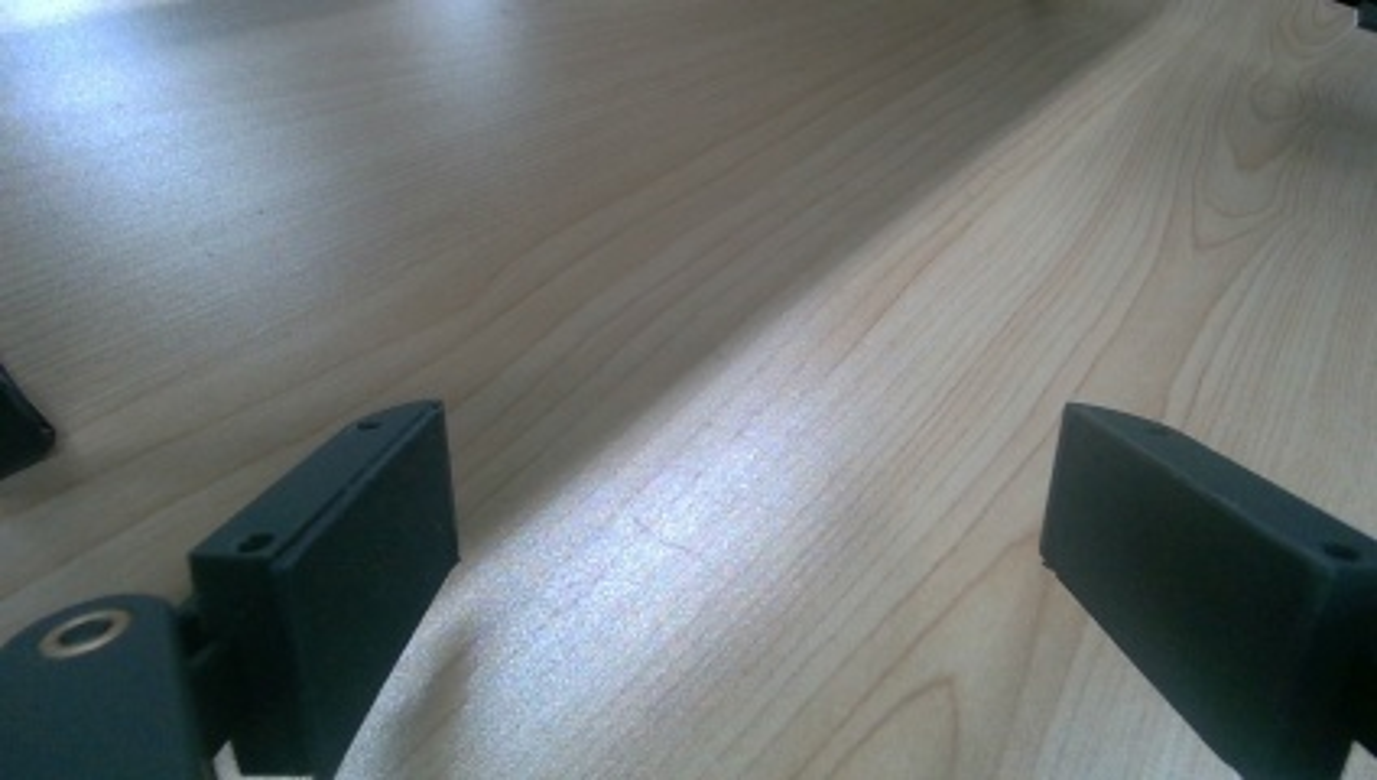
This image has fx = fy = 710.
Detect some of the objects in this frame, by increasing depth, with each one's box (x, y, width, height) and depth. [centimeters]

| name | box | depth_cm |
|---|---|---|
| black plastic object | [1042, 406, 335, 374] | 6.7 |
| black plastic object | [0, 403, 458, 377] | 6.7 |

